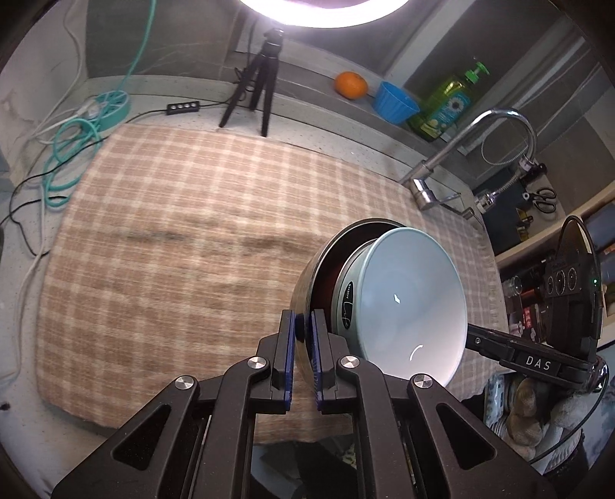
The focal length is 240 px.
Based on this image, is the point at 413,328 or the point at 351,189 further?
the point at 351,189

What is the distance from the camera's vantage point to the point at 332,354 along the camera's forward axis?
8.4 cm

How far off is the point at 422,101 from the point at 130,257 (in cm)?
70.2

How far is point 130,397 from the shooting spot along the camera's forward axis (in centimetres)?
15.9

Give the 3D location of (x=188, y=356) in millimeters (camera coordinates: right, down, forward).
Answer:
(-117, 103, 203)

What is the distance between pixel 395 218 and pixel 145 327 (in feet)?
1.356

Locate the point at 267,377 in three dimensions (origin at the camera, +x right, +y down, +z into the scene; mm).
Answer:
(-12, 43, 74)

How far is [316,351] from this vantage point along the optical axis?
0.086 meters

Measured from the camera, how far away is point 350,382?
71 millimetres

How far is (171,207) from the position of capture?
25.3cm

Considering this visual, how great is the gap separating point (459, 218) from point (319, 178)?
1.405 ft

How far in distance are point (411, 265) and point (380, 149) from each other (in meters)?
0.495

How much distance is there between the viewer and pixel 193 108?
36.1 centimetres

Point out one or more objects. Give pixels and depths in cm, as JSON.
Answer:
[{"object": "checked cloth", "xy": [192, 238], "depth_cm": 25.2}, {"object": "steel bowl", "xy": [307, 283], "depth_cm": 12.3}]

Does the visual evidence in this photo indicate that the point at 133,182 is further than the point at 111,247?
Yes

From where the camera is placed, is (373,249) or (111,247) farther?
(111,247)

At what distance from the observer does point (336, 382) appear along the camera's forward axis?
7.1 centimetres

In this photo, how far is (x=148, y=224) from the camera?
0.232 metres
